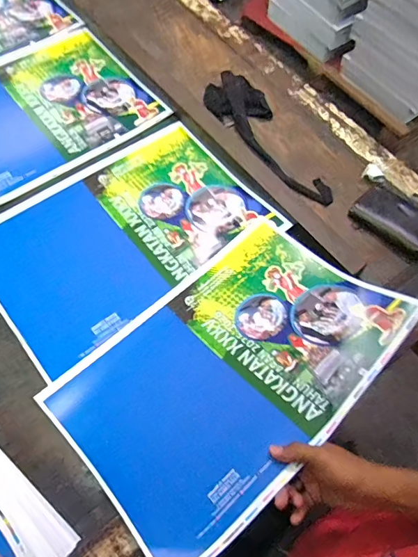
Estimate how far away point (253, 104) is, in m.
0.764
